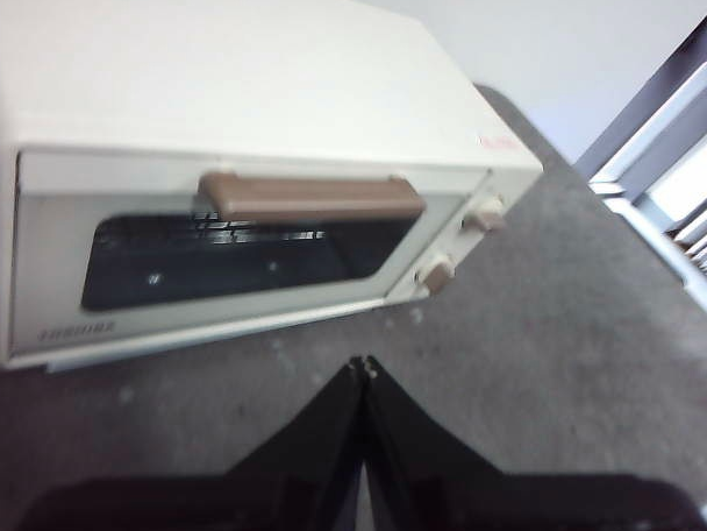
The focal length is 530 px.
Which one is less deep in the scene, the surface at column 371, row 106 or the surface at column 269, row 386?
That's the surface at column 371, row 106.
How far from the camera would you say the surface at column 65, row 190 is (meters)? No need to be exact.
That's 0.23 m.
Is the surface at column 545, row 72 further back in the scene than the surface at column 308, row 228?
yes
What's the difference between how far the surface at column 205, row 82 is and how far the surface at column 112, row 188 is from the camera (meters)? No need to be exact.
It's 0.04 m deeper.
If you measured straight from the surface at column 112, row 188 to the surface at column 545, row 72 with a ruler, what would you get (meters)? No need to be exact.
The distance is about 1.21 m.
